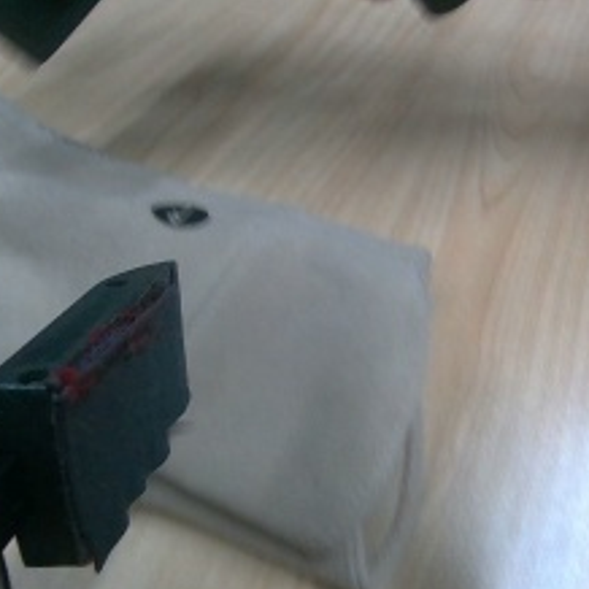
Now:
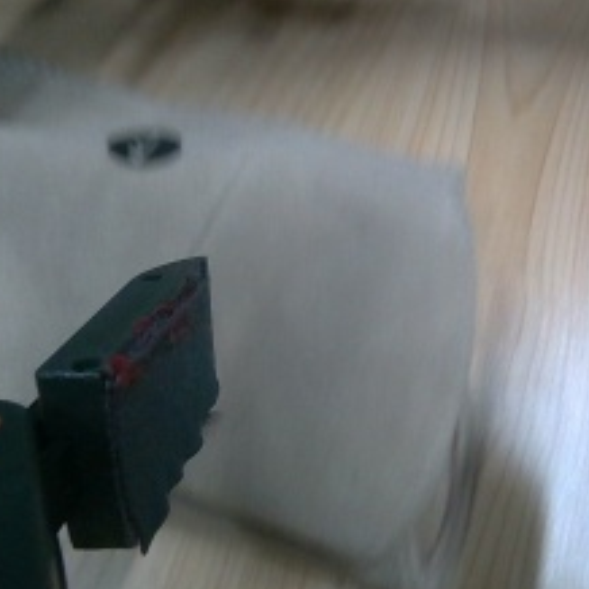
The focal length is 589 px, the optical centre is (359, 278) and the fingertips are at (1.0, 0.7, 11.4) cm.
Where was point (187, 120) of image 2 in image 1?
[215, 198]
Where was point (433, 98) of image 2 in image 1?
[417, 196]
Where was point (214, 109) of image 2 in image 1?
[237, 192]
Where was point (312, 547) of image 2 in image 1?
[275, 539]
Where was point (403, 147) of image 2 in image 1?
[387, 234]
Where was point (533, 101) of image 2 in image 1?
[502, 199]
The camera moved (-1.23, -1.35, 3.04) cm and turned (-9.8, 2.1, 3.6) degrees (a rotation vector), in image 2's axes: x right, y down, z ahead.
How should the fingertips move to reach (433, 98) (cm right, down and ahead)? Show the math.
In image 1: (417, 196)
Lens distortion: small
With the camera's turn undone = (417, 196) rotated by (9.8, -2.1, -3.6) degrees = (388, 87)
Shift in x = 388 - 433 = -45 px
Pixels from centre = 388 - 359 = 29 px
Depth = (focal length * move right - pixels from centre * move ahead) / shift = (589 * (-1.23) - 29 * 3.04) / (-45) = (-724.47 - 88.16) / (-45) = -812.63 / (-45) = 18.1 cm
Right of the camera = (x - centre x) * depth / focal length = (433 - 359) * 18.1 / 589 = 2.3 cm
Down from the camera = (y - centre y) * depth / focal length = (98 - 278) * 18.1 / 589 = -5.5 cm
Offset = (right, down, depth) - fingertips = (2.3, -5.5, 18.1) - (1.0, 0.7, 11.4) = (1.3, -6.2, 6.7) cm
Would the fingertips close on that exact spot? no
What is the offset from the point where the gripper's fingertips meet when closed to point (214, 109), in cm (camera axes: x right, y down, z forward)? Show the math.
In image 1: (237, 192)
Lens distortion: small, but the point shifts too little to triangulate reliably
Estimated depth ~ 17.1 cm
Right of the camera = (x - centre x) * depth / focal length = (214 - 359) * 17.1 / 589 = -4.2 cm
Down from the camera = (y - centre y) * depth / focal length = (109 - 278) * 17.1 / 589 = -4.9 cm
Offset = (right, down, depth) - fingertips = (-4.2, -4.9, 17.1) - (1.0, 0.7, 11.4) = (-5.2, -5.6, 5.7) cm
Would the fingertips close on that exact spot? no
